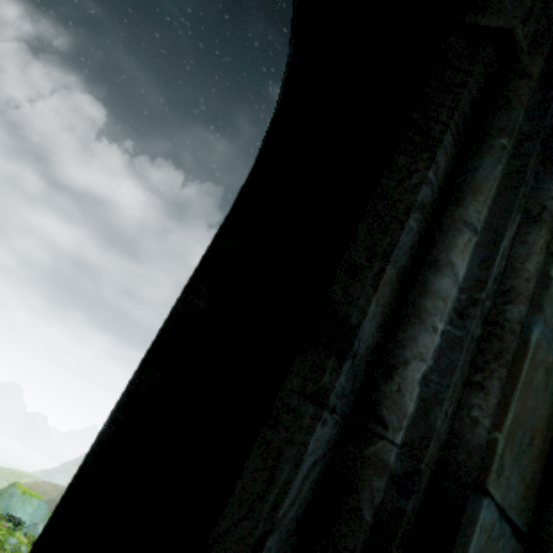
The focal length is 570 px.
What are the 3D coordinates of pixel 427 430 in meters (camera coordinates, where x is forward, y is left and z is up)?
(1.01, -0.27, -0.28)

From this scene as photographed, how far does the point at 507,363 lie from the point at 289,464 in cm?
48

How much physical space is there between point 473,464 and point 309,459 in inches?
12.5

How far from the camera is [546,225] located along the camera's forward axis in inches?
47.8

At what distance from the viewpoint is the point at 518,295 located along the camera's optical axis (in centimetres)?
114

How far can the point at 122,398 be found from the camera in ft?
3.10

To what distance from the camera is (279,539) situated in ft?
2.82

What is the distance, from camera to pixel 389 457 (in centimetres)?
92

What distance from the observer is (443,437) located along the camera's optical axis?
1.03m

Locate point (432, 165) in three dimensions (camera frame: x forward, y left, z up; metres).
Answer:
(1.13, -0.31, 0.22)

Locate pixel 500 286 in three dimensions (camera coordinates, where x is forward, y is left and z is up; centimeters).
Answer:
(116, -46, -2)

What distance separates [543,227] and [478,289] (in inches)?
9.0

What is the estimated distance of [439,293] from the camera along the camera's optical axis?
1.04 m

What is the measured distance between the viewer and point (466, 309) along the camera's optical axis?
1.11 metres

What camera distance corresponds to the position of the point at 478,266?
1.15 meters
